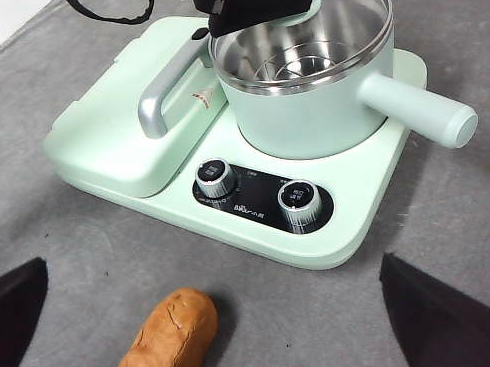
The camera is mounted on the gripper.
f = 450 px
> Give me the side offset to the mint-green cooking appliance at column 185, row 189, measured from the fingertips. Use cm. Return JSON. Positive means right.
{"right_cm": -2.7}
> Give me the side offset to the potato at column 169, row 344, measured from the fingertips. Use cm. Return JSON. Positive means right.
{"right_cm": -3.4}
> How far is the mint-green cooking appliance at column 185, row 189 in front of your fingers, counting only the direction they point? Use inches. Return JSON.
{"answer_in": 11.3}
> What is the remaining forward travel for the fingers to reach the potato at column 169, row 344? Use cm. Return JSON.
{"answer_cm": 16.7}
